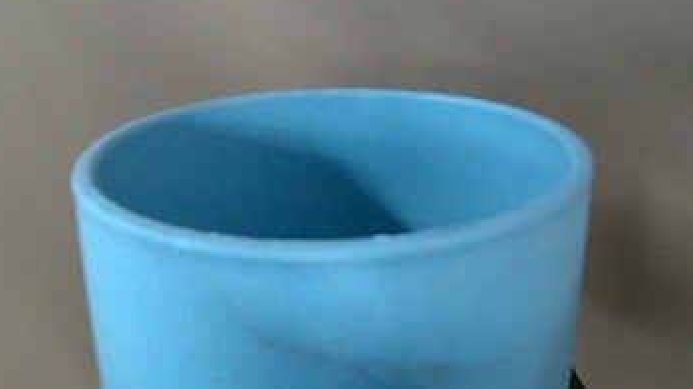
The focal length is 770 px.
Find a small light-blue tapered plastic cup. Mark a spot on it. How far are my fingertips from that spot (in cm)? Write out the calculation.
Where the fingertips would meet: pixel (355, 382), depth ≈ 16.4 cm
Small light-blue tapered plastic cup: pixel (332, 276), depth ≈ 8.3 cm
Forward = object depth - fingertip depth = 8.3 - 16.4 = -8.1 cm
Right of the fingertips ≈ 0.3 cm
Down from the fingertips ≈ -4.1 cm
Distance = sqrt(forward^2 + right^2 + down^2) = sqrt((-8.1)^2 + 0.3^2 + (-4.1)^2) = 9.1 cm
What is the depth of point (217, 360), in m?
0.087
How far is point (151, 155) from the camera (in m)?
0.131
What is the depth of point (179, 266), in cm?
8.5
